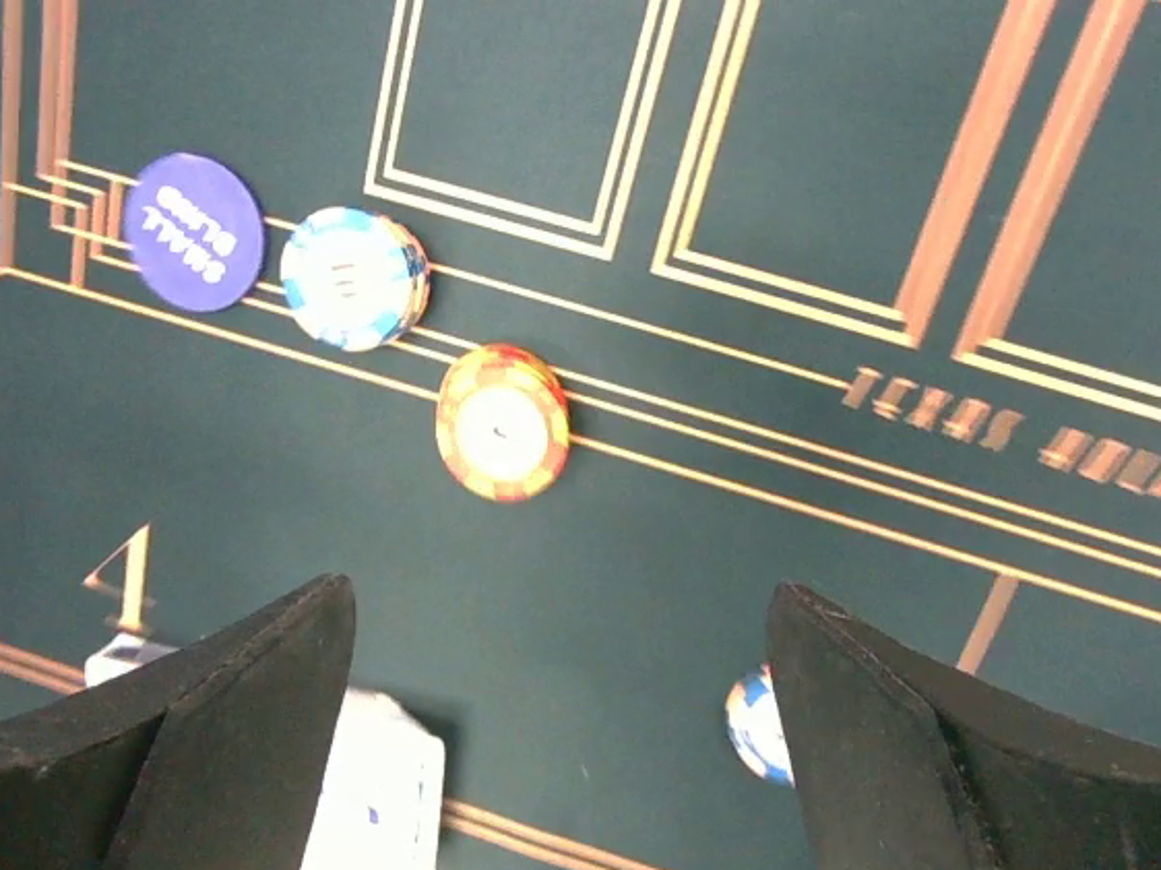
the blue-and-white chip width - 4.4 centimetres
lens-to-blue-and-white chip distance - 23.5 centimetres
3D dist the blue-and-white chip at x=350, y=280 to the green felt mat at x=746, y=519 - 14.0 centimetres
